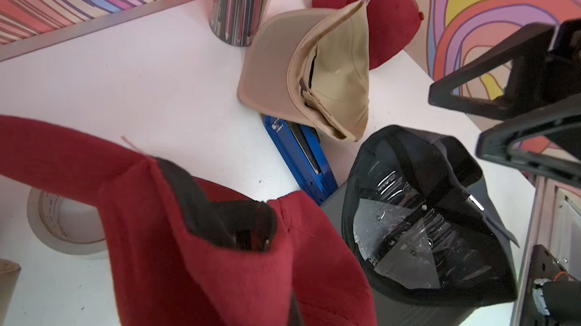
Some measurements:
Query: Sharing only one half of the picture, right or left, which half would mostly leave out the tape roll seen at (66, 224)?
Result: right
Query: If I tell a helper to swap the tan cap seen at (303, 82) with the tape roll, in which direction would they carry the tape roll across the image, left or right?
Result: right
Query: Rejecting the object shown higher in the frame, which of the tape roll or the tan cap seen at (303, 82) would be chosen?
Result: the tape roll
